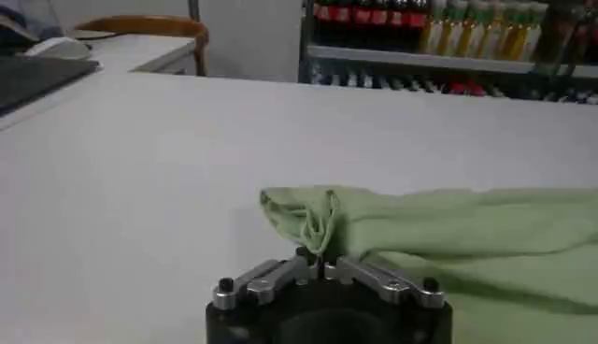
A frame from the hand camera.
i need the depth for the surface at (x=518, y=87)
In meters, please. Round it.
1.3
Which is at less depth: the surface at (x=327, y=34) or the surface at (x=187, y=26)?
surface at (x=327, y=34)
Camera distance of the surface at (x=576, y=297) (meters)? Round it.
0.2
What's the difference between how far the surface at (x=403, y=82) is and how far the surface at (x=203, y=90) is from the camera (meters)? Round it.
0.9
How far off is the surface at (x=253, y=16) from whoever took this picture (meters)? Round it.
1.7
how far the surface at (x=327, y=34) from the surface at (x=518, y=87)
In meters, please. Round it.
0.9
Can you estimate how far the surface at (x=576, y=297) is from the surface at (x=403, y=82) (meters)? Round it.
1.3
